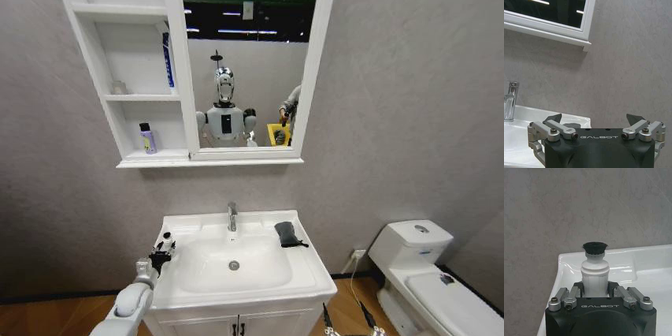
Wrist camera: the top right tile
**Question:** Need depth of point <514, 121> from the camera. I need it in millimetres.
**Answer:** The depth is 648 mm.

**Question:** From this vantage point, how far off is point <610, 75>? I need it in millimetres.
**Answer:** Roughly 788 mm.

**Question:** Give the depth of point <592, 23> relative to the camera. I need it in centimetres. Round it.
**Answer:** Maybe 79 cm.

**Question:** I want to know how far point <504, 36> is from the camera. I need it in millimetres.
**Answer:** Depth: 720 mm.

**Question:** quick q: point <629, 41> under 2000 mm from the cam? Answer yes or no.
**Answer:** Yes.

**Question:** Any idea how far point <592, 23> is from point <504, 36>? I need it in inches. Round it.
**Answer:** About 19 in.

